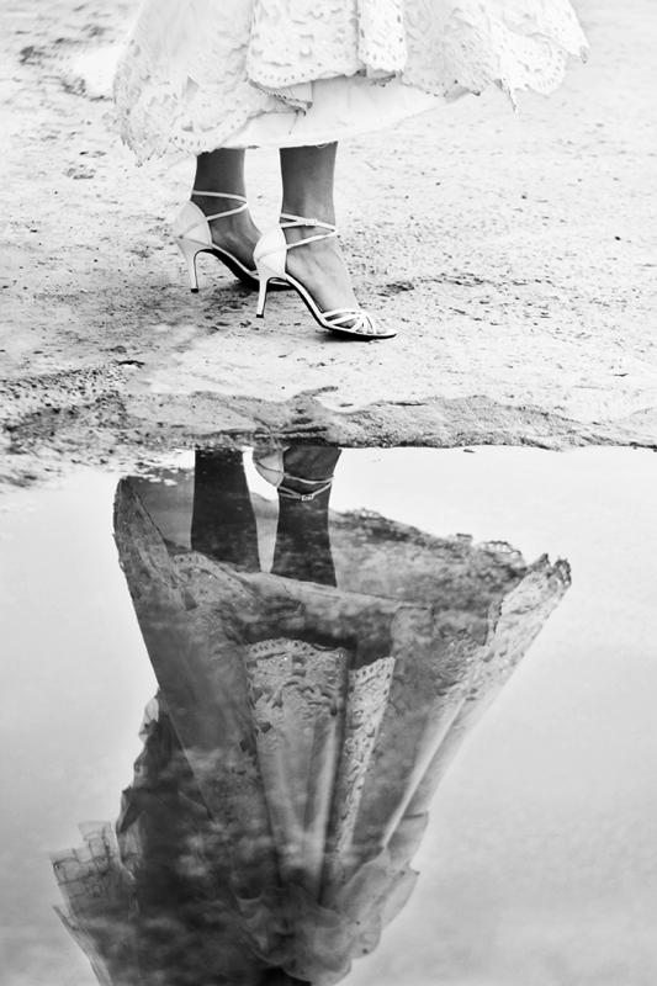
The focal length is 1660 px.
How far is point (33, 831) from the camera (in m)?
1.364
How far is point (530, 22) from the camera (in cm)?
210.2
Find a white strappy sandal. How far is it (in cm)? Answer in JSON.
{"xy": [277, 271], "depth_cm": 213.7}
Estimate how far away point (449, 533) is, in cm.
171.4
